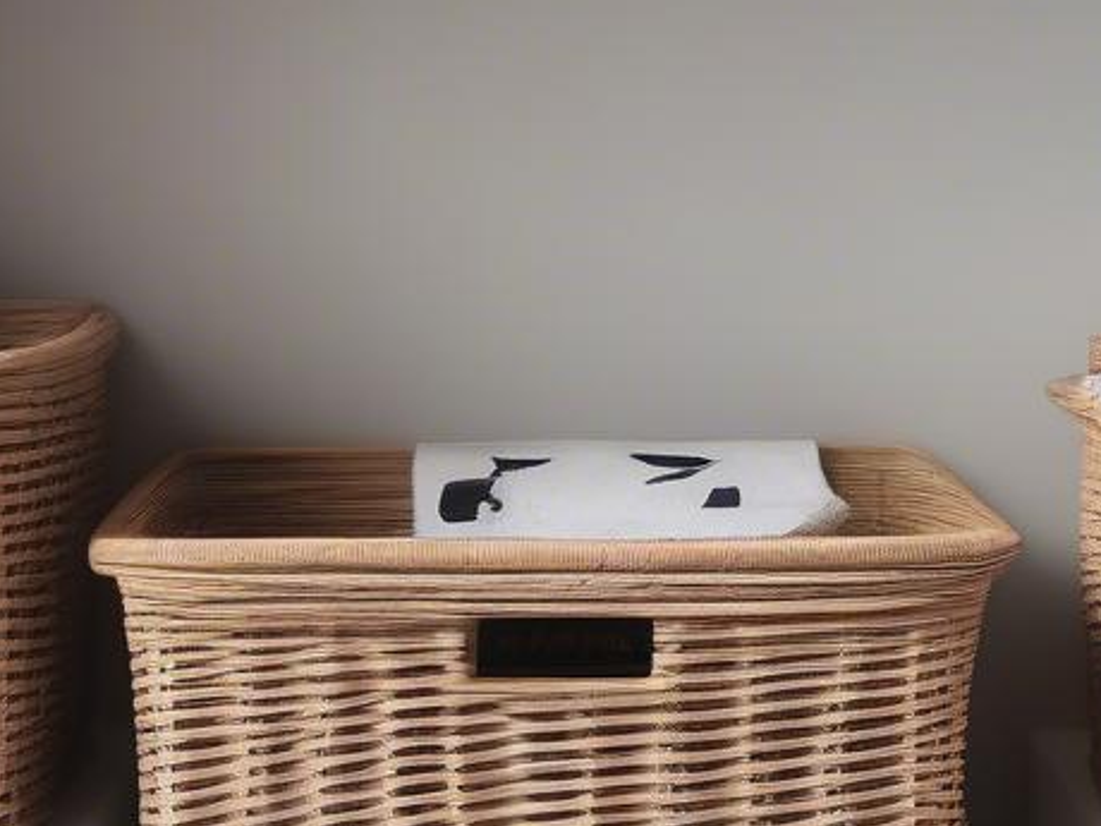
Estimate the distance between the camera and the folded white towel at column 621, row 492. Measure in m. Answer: 1.69
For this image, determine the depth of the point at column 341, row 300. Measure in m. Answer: 1.87
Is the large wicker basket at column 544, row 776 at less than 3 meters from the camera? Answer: Yes
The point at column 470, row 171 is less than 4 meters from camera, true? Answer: Yes
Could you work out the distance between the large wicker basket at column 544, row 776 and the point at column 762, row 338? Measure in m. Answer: 0.38
